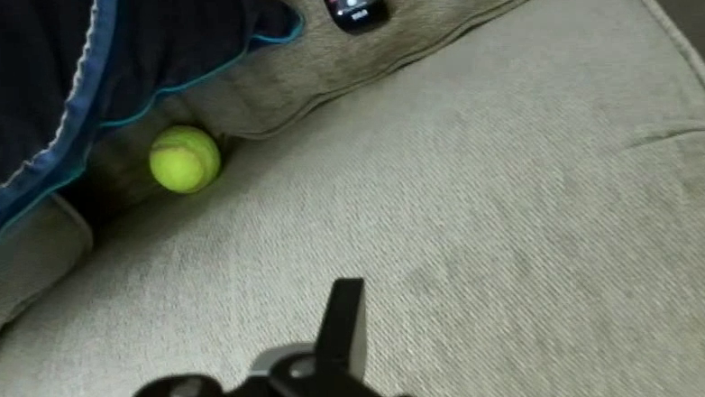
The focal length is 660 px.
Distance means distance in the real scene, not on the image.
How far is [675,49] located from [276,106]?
0.368 metres

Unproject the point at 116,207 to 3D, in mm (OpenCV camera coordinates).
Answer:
(-240, 9, 710)

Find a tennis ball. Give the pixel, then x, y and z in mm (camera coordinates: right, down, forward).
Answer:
(185, 159), at (-155, -36, 642)

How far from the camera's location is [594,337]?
376 millimetres

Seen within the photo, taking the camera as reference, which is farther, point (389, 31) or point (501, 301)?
point (389, 31)

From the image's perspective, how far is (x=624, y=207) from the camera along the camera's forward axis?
37.9 cm

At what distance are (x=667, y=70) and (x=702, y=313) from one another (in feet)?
0.540

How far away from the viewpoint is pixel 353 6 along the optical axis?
57.1cm

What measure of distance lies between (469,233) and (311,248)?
11.4 cm

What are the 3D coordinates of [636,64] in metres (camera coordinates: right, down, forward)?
(0.193, -0.091, 0.434)

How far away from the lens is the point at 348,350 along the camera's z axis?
12.6 centimetres

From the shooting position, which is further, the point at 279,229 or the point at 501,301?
the point at 279,229

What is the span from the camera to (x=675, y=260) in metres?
0.364

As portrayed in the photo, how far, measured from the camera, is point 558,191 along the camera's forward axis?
39.7 centimetres

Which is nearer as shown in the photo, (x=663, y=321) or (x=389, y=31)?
(x=663, y=321)

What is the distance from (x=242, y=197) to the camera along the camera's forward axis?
0.553m

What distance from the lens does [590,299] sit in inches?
14.78

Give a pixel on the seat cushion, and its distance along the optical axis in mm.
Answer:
(426, 6), 584 mm

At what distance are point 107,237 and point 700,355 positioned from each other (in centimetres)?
52.9
